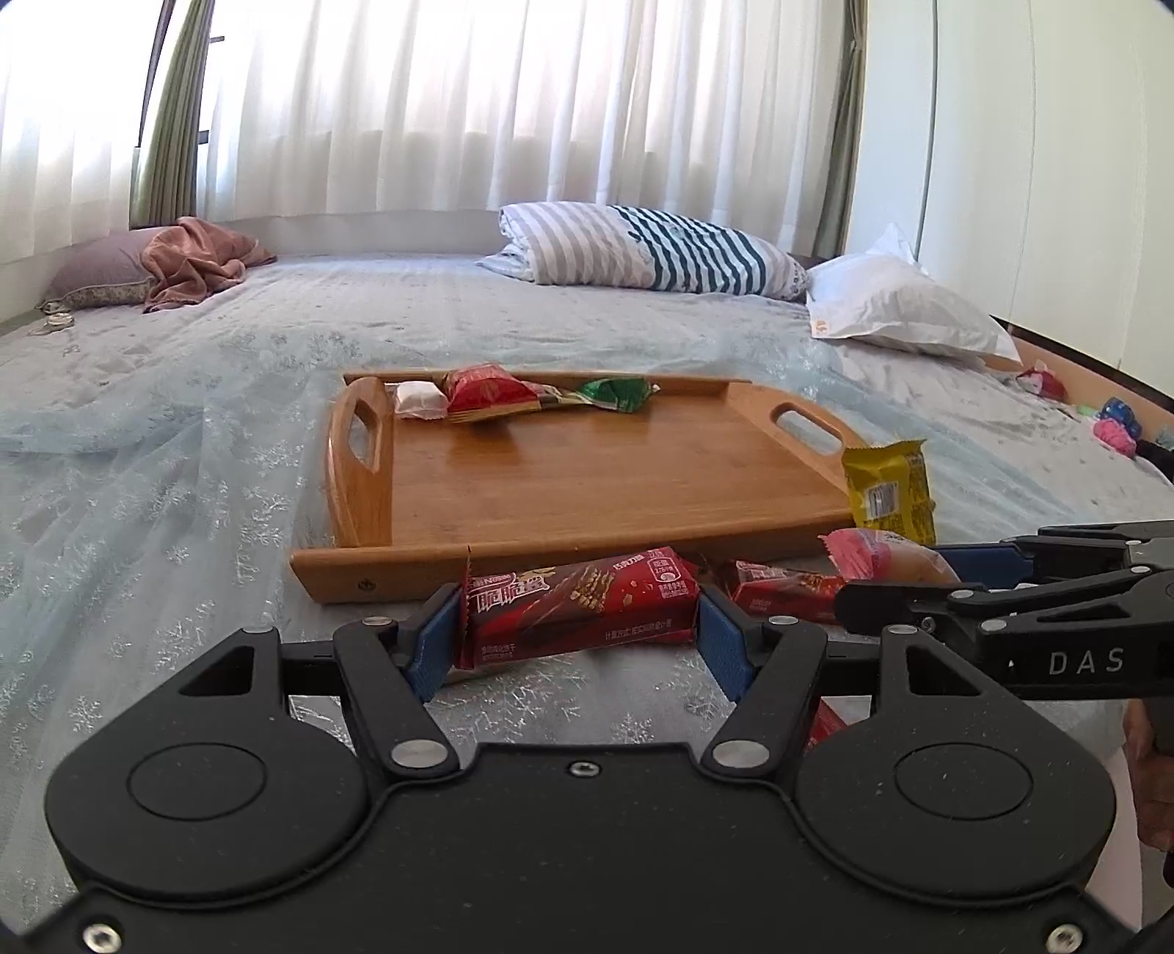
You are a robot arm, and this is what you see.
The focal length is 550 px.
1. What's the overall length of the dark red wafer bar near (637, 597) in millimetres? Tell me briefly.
About 63 mm.
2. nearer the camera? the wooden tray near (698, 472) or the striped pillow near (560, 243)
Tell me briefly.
The wooden tray, by the look of it.
